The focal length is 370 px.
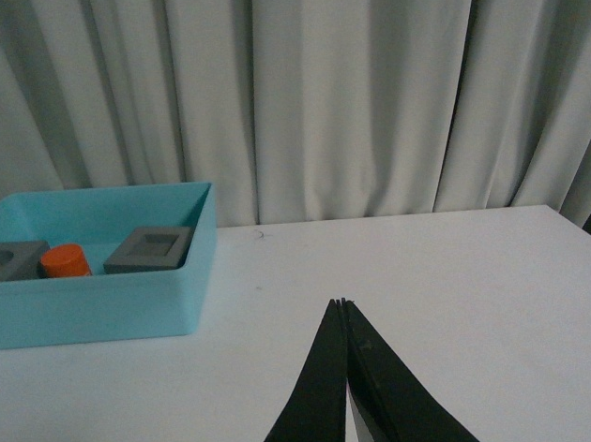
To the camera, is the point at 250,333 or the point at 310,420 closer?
the point at 310,420

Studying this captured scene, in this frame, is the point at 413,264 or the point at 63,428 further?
the point at 413,264

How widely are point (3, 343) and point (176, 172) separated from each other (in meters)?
0.321

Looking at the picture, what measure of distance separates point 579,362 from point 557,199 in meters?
0.403

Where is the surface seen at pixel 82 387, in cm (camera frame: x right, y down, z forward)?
(-22.7, 17.7, 39.2)

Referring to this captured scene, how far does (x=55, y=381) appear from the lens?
1.311 feet

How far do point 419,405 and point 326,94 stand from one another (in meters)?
0.558

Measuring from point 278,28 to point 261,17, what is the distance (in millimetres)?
26

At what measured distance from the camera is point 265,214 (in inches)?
26.45

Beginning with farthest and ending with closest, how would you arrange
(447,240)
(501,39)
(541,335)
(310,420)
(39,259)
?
1. (447,240)
2. (501,39)
3. (39,259)
4. (541,335)
5. (310,420)

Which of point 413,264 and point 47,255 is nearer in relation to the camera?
point 47,255

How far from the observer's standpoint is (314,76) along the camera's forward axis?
21.65 inches

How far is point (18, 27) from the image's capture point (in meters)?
0.500

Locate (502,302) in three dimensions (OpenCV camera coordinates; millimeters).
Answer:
(275, 108, 493)

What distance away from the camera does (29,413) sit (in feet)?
1.204

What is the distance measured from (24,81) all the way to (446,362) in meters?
0.676

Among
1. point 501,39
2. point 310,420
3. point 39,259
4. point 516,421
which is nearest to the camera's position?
point 310,420

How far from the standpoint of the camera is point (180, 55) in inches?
20.22

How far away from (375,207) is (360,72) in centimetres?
24.2

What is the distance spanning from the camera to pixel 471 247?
23.69 inches

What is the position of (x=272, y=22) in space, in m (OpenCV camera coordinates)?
(-0.031, -0.267, 0.501)

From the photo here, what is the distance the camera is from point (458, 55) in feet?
1.747

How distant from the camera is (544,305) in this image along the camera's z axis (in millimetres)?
485
